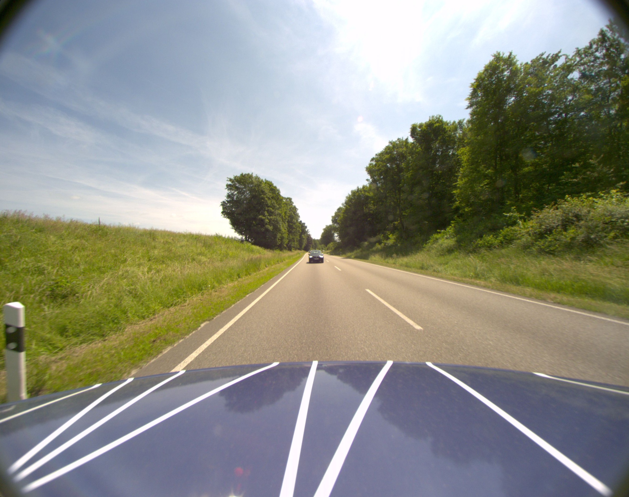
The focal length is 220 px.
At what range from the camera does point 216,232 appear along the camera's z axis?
31048 millimetres

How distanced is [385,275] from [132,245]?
13.6 metres

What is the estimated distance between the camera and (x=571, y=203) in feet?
44.7

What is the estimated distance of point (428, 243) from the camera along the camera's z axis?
24989mm

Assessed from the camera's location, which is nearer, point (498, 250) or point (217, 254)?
point (498, 250)

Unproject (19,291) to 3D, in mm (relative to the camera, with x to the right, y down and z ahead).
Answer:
(-7560, 1023, 5644)

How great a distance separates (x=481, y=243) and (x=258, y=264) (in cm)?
1628

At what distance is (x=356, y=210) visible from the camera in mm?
72087

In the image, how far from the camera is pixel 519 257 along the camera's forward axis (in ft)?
37.4

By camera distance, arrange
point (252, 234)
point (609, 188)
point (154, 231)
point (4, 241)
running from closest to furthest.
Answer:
point (4, 241) → point (609, 188) → point (154, 231) → point (252, 234)

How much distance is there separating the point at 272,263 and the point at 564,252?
19956 mm

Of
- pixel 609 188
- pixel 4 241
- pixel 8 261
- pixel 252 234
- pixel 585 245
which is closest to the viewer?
pixel 8 261

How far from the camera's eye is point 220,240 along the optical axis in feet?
88.5

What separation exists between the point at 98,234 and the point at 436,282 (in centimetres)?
1788

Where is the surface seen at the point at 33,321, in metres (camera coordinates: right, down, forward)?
(-5.49, 1.38, 4.30)

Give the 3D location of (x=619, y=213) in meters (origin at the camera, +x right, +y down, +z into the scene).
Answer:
(13.46, -1.67, 9.77)

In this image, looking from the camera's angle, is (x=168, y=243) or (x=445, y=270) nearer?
(x=445, y=270)

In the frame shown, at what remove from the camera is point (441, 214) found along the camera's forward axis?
33.1m

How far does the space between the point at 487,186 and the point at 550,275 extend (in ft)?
86.1

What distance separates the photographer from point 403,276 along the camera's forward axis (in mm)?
12692

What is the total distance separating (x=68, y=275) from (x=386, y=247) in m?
37.6

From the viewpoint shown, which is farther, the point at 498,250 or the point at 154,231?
the point at 154,231

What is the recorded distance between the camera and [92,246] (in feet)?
32.2
